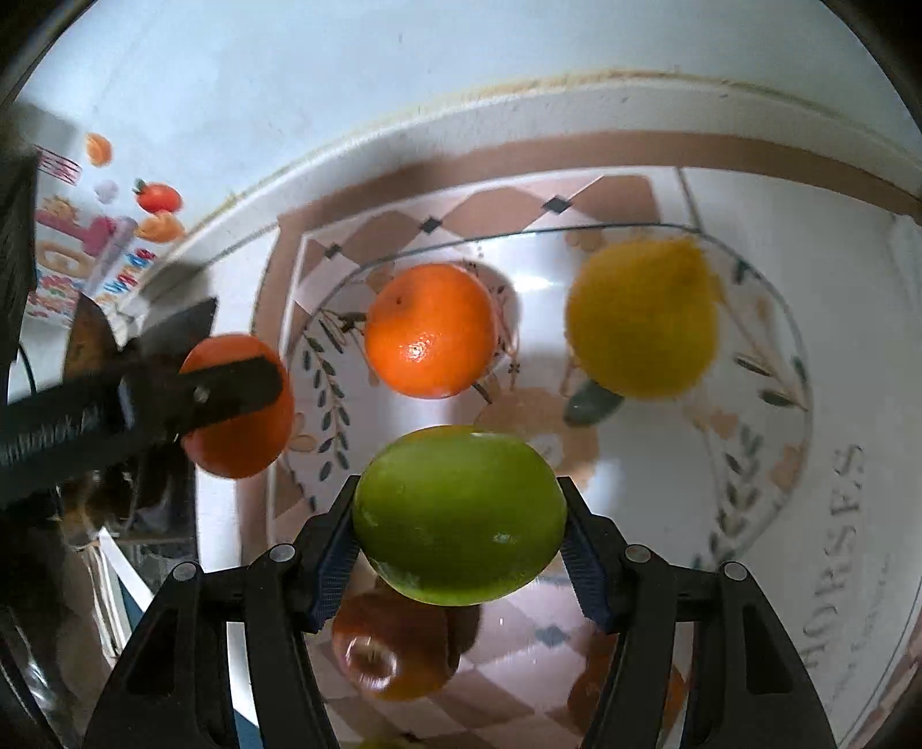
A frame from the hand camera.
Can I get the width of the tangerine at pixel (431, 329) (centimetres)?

approximately 5.8cm

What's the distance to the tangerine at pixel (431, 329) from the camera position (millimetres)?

approximately 137mm

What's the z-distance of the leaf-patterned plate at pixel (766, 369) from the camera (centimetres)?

approximately 11.6cm

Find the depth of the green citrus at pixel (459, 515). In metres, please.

approximately 0.078m

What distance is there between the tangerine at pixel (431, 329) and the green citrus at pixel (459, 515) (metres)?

approximately 0.080m

